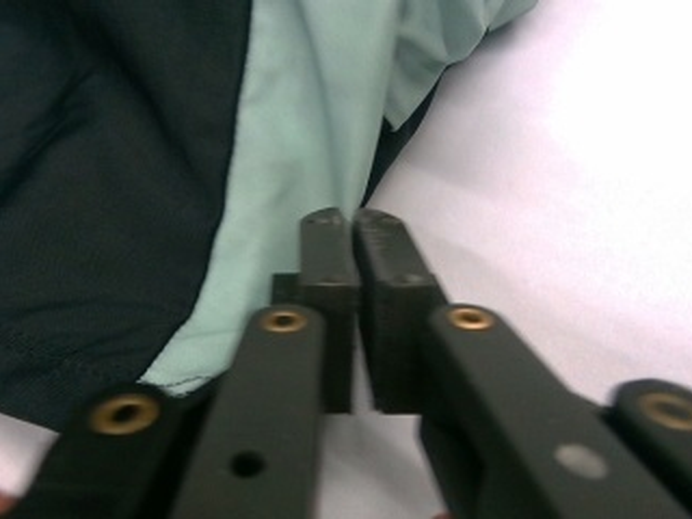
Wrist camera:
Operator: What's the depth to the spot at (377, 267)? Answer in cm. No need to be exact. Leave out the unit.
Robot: 9
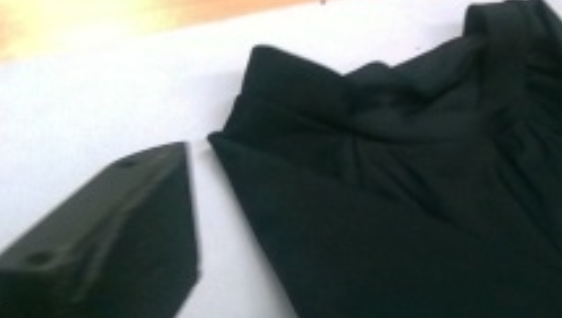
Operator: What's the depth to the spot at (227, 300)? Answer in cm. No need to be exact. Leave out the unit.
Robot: 18
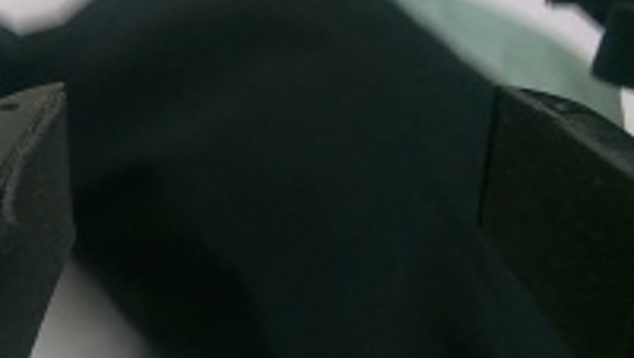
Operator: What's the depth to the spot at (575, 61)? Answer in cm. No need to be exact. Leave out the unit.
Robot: 40
